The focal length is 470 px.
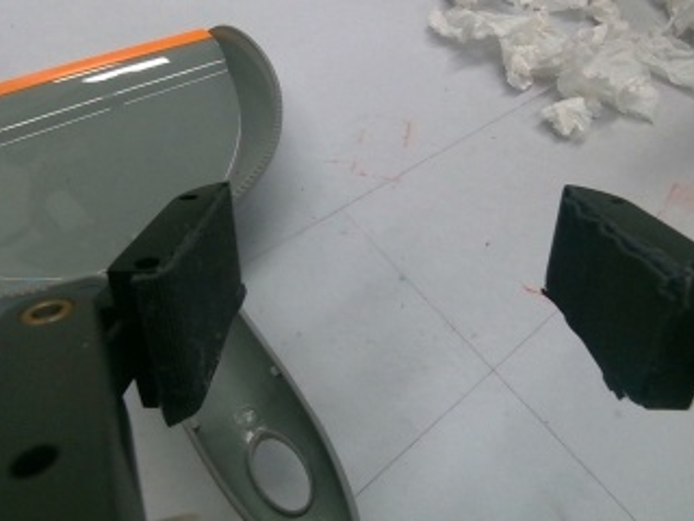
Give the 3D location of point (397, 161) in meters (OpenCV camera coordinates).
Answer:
(0.025, -0.048, 0.230)

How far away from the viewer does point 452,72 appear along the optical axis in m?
0.270

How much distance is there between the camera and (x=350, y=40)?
0.279 m

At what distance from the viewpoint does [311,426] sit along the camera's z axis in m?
0.127

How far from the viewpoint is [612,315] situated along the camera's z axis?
8.8 cm

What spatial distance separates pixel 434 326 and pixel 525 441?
52 millimetres

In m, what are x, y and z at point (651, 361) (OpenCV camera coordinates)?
(0.052, 0.017, 0.078)

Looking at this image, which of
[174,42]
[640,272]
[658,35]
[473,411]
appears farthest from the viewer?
[658,35]

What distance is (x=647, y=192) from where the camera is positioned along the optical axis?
0.230 metres

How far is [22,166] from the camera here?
20.8 cm

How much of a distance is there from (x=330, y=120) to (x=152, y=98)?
8.8 centimetres

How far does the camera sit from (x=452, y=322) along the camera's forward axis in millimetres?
185

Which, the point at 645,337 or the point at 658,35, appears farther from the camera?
the point at 658,35

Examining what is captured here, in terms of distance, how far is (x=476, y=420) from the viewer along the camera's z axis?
165mm

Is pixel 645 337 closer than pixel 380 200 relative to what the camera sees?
Yes

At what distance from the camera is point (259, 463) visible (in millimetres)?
133

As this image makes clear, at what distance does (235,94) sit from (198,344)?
18.8cm

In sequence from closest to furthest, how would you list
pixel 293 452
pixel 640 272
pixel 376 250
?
pixel 640 272, pixel 293 452, pixel 376 250

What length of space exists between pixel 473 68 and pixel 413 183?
0.335 feet

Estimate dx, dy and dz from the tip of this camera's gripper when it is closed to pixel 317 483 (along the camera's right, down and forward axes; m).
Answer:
(-0.017, 0.064, 0.019)

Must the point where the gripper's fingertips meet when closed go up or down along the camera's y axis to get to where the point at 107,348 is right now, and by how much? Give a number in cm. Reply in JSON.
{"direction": "down", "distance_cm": 1.8}

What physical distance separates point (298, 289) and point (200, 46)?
0.153 m

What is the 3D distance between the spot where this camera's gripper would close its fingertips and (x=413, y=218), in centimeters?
10.7

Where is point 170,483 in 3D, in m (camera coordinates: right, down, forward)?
(-0.054, 0.069, 0.147)

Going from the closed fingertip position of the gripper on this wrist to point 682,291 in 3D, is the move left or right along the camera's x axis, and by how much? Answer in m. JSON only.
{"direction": "right", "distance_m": 0.044}

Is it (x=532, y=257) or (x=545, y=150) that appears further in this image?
(x=545, y=150)

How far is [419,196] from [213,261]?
14.1 centimetres
